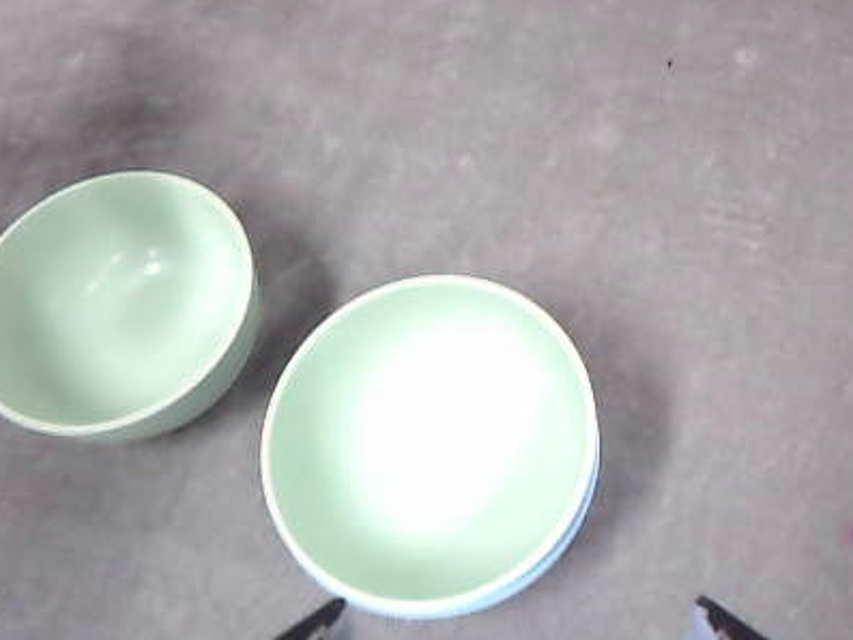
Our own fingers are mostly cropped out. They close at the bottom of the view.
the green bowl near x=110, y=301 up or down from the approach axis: down
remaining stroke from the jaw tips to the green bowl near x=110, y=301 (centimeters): 36.6
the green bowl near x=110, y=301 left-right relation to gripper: left
